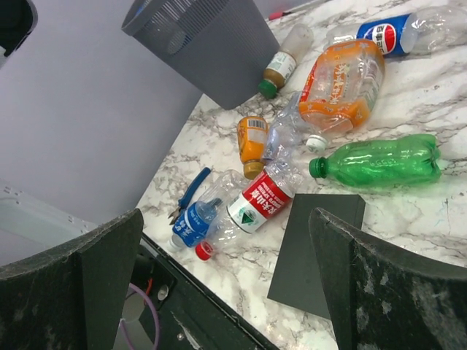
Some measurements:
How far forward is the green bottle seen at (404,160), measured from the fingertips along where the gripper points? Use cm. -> 14.7 centimetres
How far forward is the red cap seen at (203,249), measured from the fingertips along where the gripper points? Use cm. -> 14.2 centimetres
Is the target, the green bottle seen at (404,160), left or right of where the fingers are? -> right
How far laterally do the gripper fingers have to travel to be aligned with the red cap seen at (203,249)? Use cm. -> left by 4.9 centimetres
